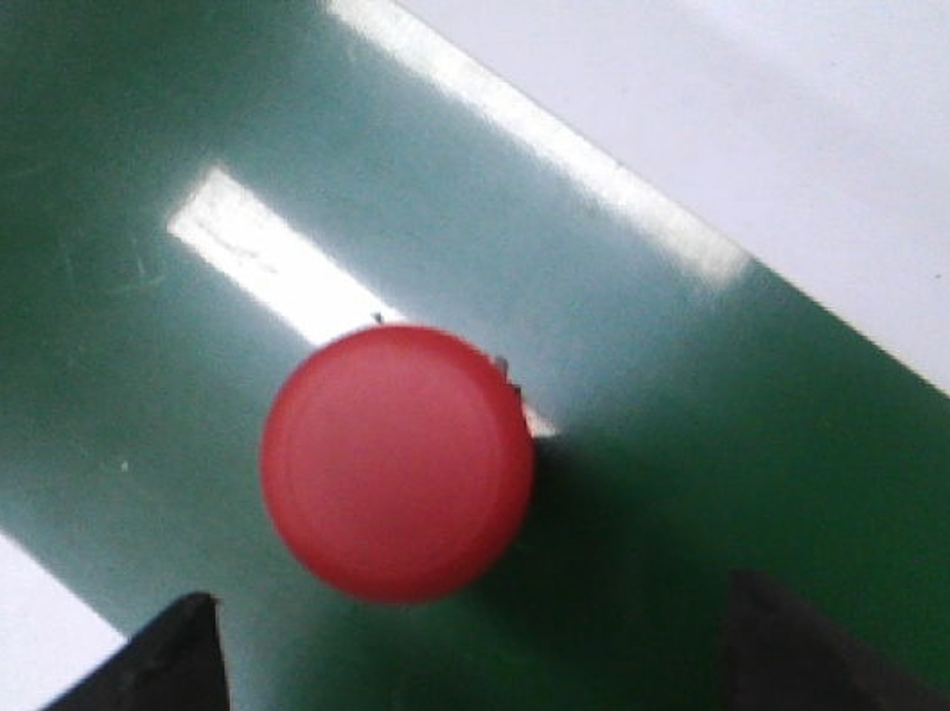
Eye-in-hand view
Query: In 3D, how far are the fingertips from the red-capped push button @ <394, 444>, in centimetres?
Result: about 3.1 centimetres
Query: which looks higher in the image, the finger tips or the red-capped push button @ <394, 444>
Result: the red-capped push button @ <394, 444>
